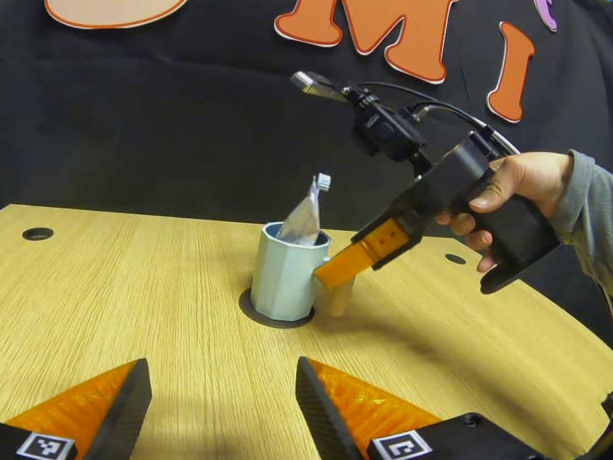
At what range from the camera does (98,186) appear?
47.8 cm

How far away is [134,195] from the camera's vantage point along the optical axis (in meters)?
0.51

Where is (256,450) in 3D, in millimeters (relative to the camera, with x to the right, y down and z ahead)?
(-25, 203, 201)

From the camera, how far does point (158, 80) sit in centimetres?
41.8

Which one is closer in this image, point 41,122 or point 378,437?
point 378,437

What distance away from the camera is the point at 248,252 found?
0.53 meters

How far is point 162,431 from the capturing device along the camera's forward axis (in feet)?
0.62

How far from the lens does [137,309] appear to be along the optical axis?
32.1 centimetres

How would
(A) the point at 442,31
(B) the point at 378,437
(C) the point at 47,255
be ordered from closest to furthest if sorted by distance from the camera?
(B) the point at 378,437 < (C) the point at 47,255 < (A) the point at 442,31

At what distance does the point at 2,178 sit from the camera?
1.259 feet

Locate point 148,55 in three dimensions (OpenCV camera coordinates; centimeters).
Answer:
(-22.6, -31.7, 38.8)

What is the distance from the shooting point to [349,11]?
0.45m

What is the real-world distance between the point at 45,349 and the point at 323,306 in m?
0.35

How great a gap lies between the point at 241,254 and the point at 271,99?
0.30 metres

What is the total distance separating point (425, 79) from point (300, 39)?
0.28 meters

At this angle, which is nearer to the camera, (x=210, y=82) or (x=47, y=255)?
(x=47, y=255)

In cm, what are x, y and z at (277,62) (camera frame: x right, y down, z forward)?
(-3.1, -31.7, 47.0)

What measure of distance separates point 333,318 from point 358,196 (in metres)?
0.35

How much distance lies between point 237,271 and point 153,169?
0.25 metres

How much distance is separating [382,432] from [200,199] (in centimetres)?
54.5

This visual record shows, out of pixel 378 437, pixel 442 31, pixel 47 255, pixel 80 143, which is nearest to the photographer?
pixel 378 437

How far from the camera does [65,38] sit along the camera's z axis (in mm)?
311

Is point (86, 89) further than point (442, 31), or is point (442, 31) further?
point (442, 31)
